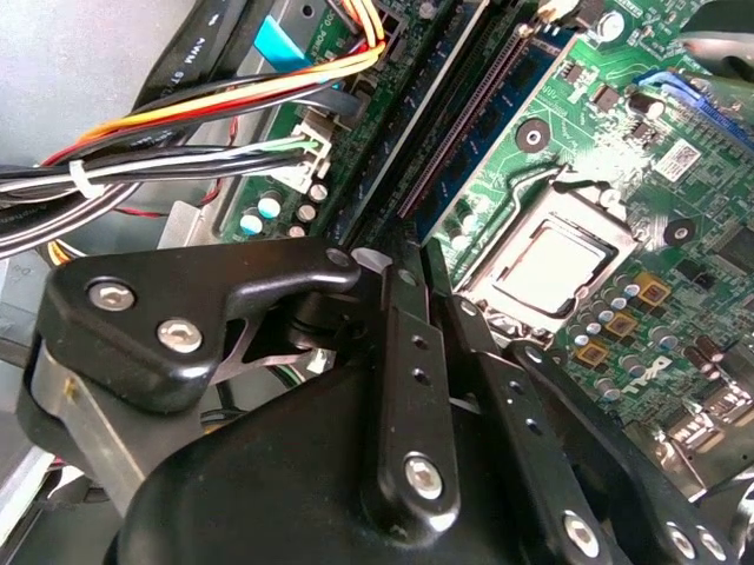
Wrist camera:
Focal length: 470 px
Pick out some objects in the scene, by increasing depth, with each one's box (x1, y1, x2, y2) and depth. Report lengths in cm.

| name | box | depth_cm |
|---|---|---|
| white cable tie | [68, 160, 105, 199] | 10.7 |
| multicolored wire bundle | [0, 0, 385, 264] | 10.8 |
| green motherboard | [221, 0, 454, 241] | 13.9 |
| white plastic connector | [272, 111, 335, 194] | 14.3 |
| green motherboard | [435, 0, 754, 428] | 17.1 |

